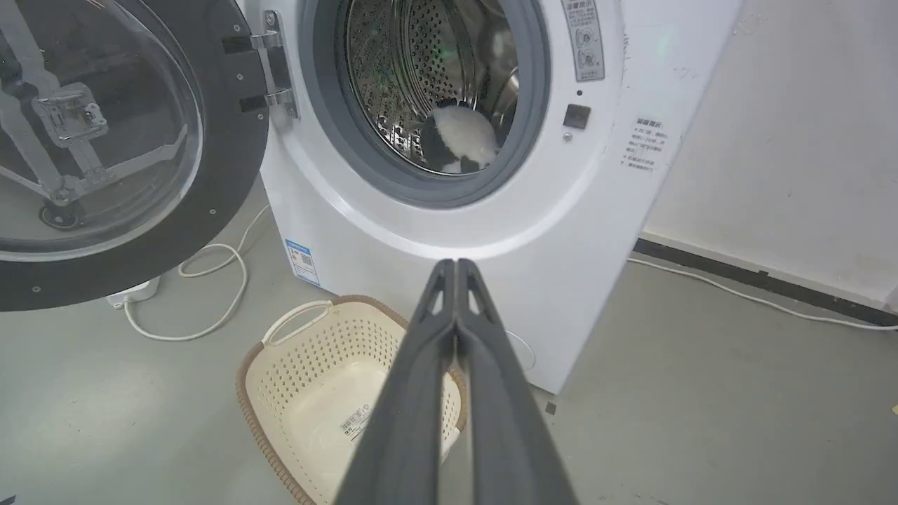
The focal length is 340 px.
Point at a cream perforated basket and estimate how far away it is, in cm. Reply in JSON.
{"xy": [313, 372], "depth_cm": 59.4}
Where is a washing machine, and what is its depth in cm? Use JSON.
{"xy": [170, 93], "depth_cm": 38.9}
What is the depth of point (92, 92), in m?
0.34
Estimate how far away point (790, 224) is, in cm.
72.7
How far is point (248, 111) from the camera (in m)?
0.46
